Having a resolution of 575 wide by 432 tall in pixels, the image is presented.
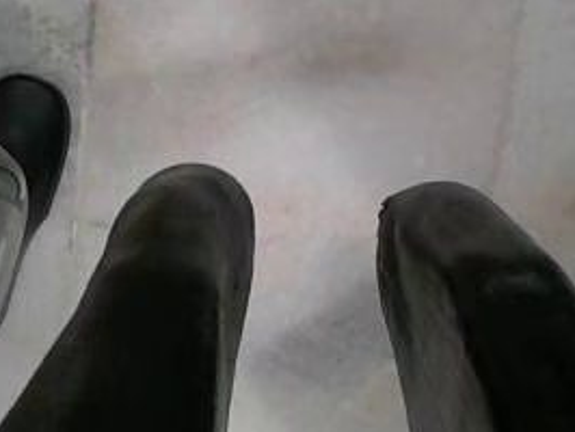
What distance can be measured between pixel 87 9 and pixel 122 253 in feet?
1.790

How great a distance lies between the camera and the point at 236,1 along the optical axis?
0.601 metres

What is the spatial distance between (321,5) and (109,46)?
0.499 ft

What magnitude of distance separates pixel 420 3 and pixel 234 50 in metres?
0.140

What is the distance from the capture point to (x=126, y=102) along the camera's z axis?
605 millimetres

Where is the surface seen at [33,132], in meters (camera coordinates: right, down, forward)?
(-0.167, -0.055, 0.564)

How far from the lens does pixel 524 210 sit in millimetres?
663

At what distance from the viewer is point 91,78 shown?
59.8 cm

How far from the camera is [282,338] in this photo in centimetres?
65.3

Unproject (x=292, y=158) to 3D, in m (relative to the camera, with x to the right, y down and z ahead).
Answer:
(0.003, -0.043, 0.630)

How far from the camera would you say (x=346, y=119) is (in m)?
0.630

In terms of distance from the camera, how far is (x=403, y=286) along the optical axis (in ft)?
0.300

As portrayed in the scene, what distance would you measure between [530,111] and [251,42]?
0.710 ft

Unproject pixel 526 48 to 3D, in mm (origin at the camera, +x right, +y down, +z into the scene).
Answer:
(177, -125, 639)

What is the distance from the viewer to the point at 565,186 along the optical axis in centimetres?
66.5

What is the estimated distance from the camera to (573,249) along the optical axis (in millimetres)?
675

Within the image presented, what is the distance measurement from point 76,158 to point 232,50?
5.26 inches

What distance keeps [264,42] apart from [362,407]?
0.285 metres
